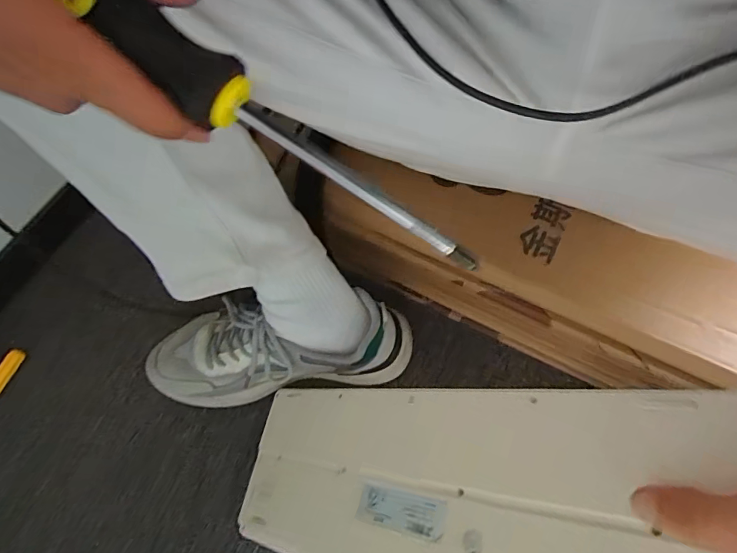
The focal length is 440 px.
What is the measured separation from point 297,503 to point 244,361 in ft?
0.45

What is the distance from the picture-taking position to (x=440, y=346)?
1.660 ft

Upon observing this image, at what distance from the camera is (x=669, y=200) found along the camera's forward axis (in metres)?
0.30

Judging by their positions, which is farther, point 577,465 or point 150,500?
point 150,500

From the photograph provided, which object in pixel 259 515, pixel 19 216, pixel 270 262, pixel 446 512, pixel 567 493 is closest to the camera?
pixel 567 493

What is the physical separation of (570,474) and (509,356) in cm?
26.2

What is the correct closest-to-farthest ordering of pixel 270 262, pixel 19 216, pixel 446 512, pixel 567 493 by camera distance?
pixel 567 493, pixel 446 512, pixel 270 262, pixel 19 216

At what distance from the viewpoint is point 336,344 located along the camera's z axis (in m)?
0.43

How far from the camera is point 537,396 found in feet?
0.89

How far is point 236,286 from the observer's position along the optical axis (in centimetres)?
38.1

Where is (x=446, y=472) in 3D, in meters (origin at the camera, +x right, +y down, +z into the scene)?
(0.052, 0.130, 0.294)

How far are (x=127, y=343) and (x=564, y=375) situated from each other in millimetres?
503

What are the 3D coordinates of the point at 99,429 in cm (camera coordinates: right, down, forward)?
(-29.2, 16.6, 48.9)

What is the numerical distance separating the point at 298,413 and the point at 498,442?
9.03 inches

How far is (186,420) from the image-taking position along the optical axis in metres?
0.49

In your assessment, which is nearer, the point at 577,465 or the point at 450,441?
the point at 577,465

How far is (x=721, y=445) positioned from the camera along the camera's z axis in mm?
203

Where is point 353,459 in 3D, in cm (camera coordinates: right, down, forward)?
(-1.2, 14.8, 35.9)

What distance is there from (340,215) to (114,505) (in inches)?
14.67

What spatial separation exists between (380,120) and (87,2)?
0.692 feet

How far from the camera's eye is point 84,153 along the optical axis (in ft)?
1.16

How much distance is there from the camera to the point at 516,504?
0.830 feet

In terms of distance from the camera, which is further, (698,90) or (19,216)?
(19,216)
